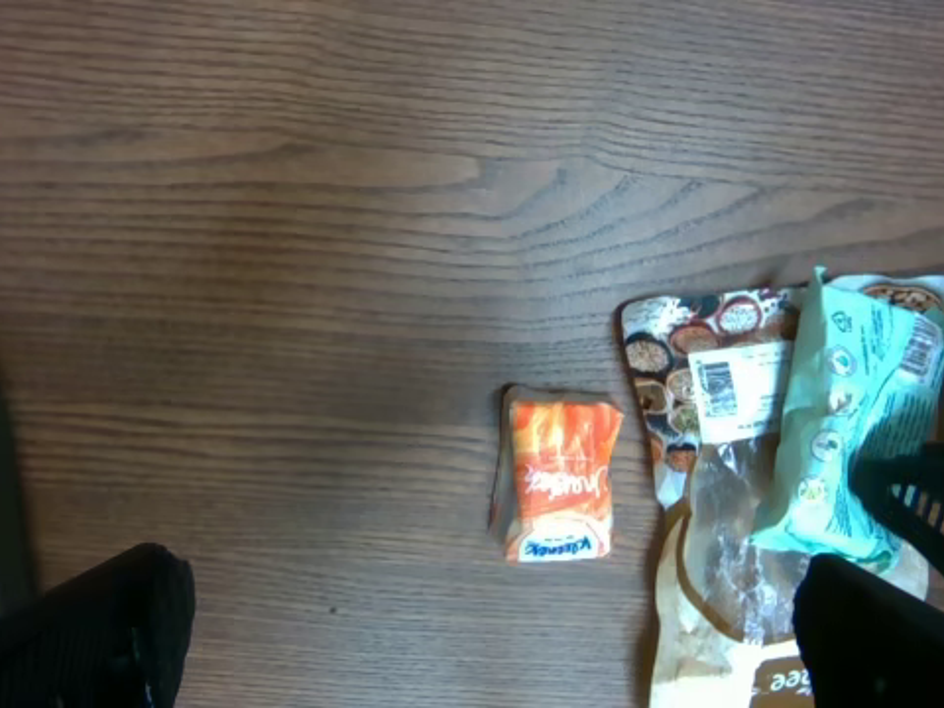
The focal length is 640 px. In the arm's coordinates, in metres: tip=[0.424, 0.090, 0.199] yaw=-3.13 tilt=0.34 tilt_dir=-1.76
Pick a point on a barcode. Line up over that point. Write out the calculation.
Barcode: at (714, 372)
Going straight down, the gripper lands at: (455, 374)
Error right in the picture ≈ 0.112 m
Error up in the picture ≈ 0.006 m
Picture right, in the arm's axes = (cos(yaw), sin(yaw)) = (cos(-3.13), sin(-3.13)) = (-1.000, -0.012)
Picture up, in the arm's axes = (-sin(yaw), cos(yaw)) = (0.012, -1.000)
Move = error right × picture right + error up × picture up = 0.112 × (-1.000, -0.012) + 0.006 × (0.012, -1.000) = (-0.112, -0.007) m
Target = tip + move = (0.424, 0.090) + (-0.112, -0.007) = (0.312, 0.083) m
Length of the move = √((-0.112)² + (-0.007)²) = 0.112 m
Lined up to begin with (within 0.02 m)? 0.112 ≥ 0.02, so no
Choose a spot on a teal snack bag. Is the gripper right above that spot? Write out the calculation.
Teal snack bag: at (876, 337)
Going straight down, the gripper lands at: (455, 374)
Error right in the picture ≈ 0.173 m
Error up in the picture ≈ 0.022 m
Picture right, in the arm's axes = (cos(yaw), sin(yaw)) = (cos(-3.13), sin(-3.13)) = (-1.000, -0.012)
Picture up, in the arm's axes = (-sin(yaw), cos(yaw)) = (0.012, -1.000)
Move = error right × picture right + error up × picture up = 0.173 × (-1.000, -0.012) + 0.022 × (0.012, -1.000) = (-0.173, -0.024) m
Target = tip + move = (0.424, 0.090) + (-0.173, -0.024) = (0.251, 0.066) m
Length of the move = √((-0.173)² + (-0.024)²) = 0.175 m
Lined up (within 0.02 m)? 0.175 ≥ 0.02, so no
